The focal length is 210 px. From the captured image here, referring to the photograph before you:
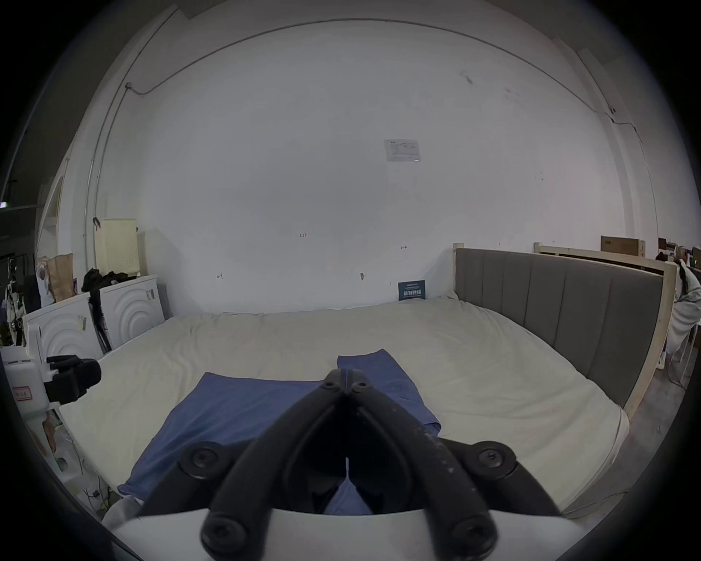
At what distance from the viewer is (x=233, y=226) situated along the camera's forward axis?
47.29 inches

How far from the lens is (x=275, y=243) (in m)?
1.22

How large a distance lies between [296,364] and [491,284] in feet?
2.78

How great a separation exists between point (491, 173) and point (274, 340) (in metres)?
1.71

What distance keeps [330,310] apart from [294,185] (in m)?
0.79

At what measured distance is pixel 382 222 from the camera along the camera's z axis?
47.34 inches

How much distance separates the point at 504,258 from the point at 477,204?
0.70 metres

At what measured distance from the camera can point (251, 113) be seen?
3.458ft

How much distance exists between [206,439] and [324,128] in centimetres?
156.3

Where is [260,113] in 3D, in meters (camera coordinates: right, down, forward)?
(-0.640, -1.191, 1.058)

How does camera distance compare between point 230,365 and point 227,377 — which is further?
point 230,365

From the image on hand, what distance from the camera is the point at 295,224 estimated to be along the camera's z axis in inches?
47.41

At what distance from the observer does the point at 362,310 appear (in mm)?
1129

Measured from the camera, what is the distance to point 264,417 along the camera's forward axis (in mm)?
389

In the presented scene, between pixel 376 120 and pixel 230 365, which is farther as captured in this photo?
pixel 376 120

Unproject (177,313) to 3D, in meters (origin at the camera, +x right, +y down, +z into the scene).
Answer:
(-1.422, 0.268, 1.302)

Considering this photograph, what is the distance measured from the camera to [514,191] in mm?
1145

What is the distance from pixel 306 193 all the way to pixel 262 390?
1.08 metres

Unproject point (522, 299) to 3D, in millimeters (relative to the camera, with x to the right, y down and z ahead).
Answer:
(609, 65, 572)

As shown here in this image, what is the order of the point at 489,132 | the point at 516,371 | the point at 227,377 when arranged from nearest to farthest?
the point at 516,371 → the point at 227,377 → the point at 489,132

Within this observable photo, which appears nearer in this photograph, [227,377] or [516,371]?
[516,371]

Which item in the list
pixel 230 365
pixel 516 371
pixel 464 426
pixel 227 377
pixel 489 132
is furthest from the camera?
pixel 489 132

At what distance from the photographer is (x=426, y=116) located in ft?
3.51
